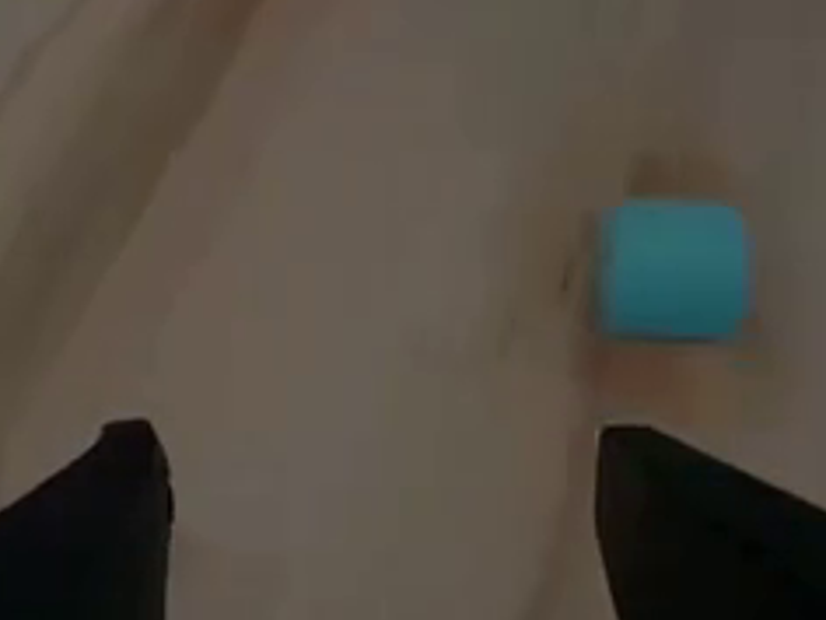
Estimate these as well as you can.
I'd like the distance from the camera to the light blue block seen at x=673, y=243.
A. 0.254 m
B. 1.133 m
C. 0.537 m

A

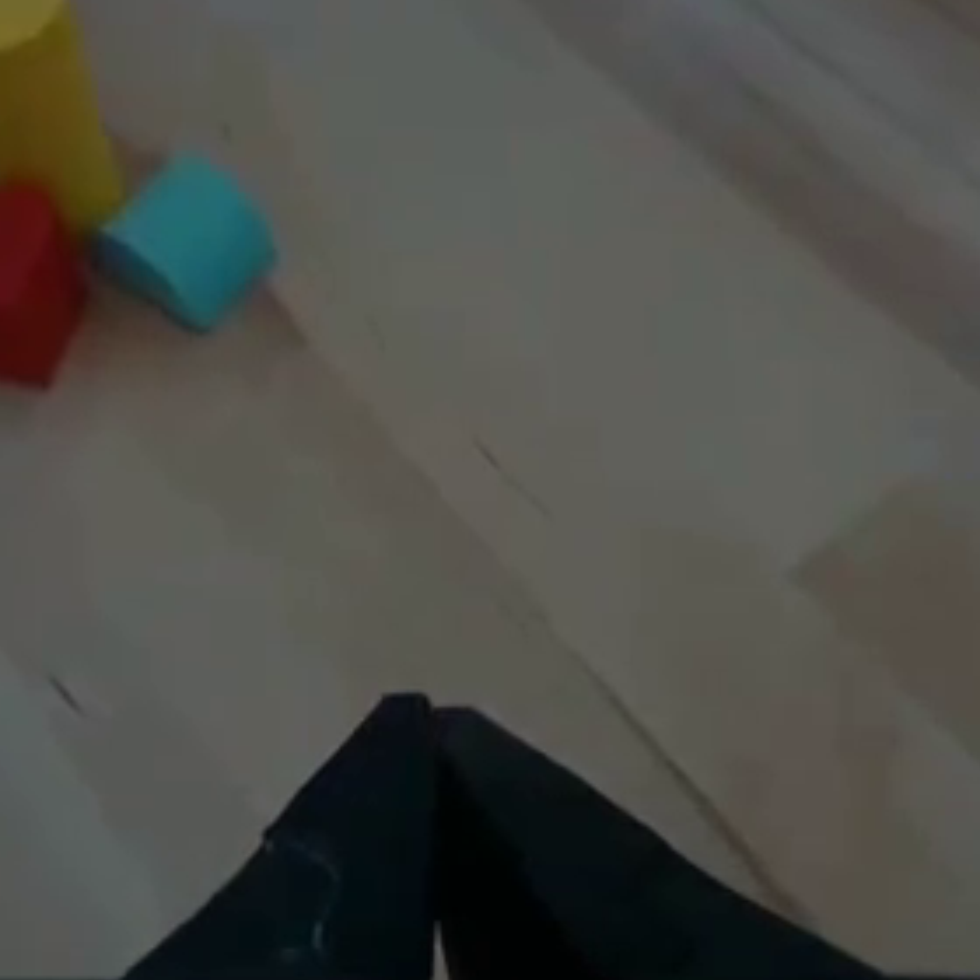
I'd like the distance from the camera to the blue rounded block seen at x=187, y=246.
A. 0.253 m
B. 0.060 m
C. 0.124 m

A

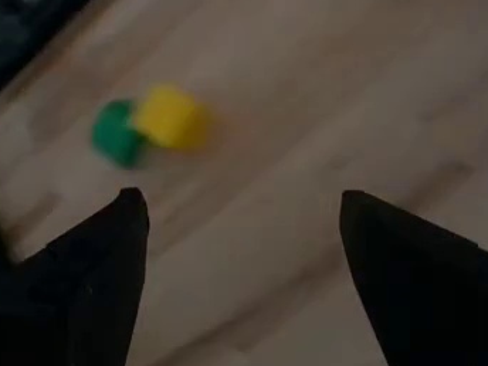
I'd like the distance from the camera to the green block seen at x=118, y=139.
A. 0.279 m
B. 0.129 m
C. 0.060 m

A

